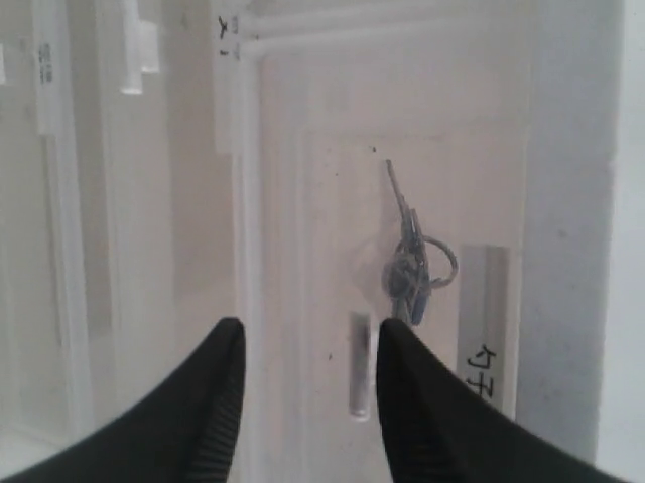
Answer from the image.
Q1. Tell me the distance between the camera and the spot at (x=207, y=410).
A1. ~3.1 inches

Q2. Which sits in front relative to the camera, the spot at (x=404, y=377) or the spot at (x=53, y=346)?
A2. the spot at (x=404, y=377)

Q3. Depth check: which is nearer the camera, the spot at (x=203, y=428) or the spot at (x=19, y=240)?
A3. the spot at (x=203, y=428)

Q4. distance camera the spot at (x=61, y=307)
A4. ~9.6 inches

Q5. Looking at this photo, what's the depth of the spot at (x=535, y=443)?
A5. ~2.7 inches

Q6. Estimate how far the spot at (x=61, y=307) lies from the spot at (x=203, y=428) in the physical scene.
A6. ~7.9 inches

